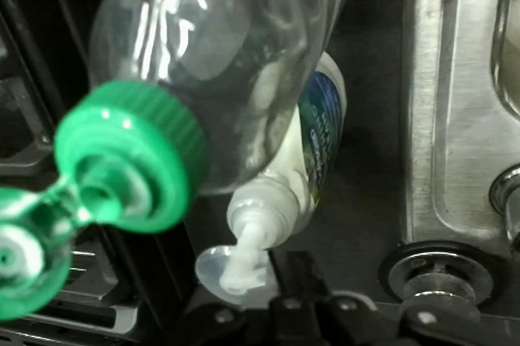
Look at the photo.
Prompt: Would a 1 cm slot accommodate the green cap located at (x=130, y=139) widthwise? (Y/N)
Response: N.

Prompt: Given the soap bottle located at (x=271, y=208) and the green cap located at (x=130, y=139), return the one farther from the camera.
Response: The soap bottle.

